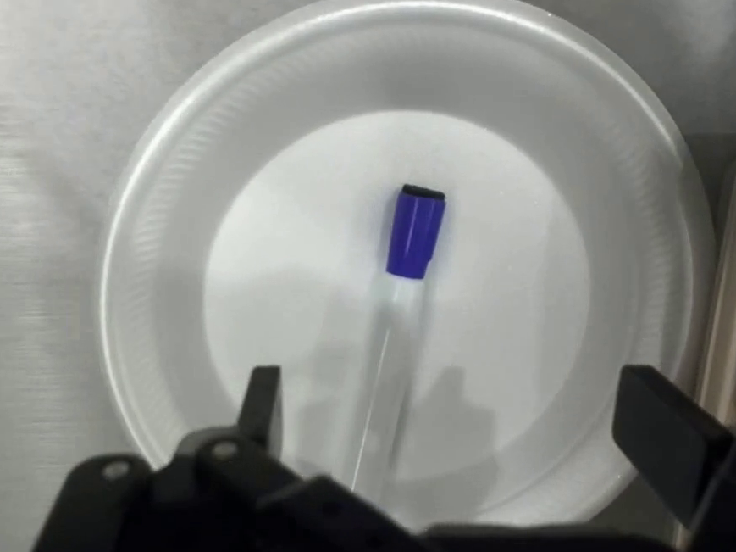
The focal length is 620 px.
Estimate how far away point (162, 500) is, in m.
0.11
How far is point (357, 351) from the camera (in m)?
0.25
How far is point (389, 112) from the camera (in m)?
0.23
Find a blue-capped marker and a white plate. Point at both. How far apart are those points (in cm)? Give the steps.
Blue-capped marker: at (419, 206), depth ≈ 22.2 cm
White plate: at (461, 98), depth ≈ 22.0 cm
Difference in the image plane ≈ 4.0 cm
Depth difference = 22.2 − 22.0 = 0.2 cm
Straight-line distance = √(difference in the image plane² + depth difference²) = √(4.0² + 0.2²) = 4.0 cm
